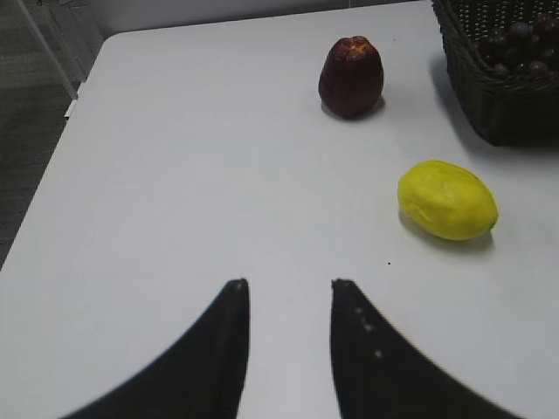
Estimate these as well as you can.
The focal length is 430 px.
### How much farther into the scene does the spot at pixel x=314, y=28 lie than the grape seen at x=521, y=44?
Approx. 17.5cm.

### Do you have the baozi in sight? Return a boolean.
False

